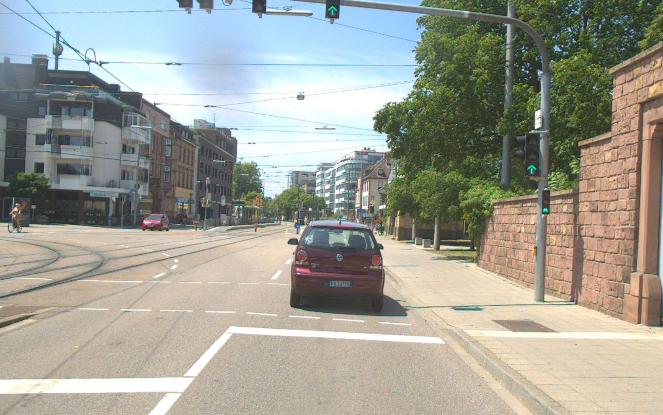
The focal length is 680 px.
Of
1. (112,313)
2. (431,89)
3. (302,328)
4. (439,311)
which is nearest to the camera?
(302,328)

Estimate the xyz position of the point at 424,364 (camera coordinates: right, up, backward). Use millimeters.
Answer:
(1021, -1636, -7351)

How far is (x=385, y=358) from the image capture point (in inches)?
297

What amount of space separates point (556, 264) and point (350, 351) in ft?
25.8

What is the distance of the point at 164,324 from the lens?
30.9ft

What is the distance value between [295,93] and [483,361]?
34.4 m

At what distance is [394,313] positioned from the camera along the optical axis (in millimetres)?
11454

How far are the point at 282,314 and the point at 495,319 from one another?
3.35m

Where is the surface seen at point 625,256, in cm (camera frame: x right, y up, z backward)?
(468, -74, -1067)

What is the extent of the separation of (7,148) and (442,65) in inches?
2358

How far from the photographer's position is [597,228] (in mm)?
11896

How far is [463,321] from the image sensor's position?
10.5m

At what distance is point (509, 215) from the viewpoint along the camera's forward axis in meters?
18.1

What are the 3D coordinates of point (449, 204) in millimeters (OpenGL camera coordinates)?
(6647, 176, -37888)

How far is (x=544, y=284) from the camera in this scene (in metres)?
13.1

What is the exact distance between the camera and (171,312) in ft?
34.6

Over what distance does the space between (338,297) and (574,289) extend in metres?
5.13

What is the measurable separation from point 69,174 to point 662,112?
72.5m

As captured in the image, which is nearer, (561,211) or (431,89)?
(561,211)

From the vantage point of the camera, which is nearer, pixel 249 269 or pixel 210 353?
pixel 210 353

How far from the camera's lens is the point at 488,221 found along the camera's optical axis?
2047 cm

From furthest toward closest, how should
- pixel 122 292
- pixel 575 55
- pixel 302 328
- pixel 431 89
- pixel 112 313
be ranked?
pixel 431 89, pixel 575 55, pixel 122 292, pixel 112 313, pixel 302 328

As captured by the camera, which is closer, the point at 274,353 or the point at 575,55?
the point at 274,353
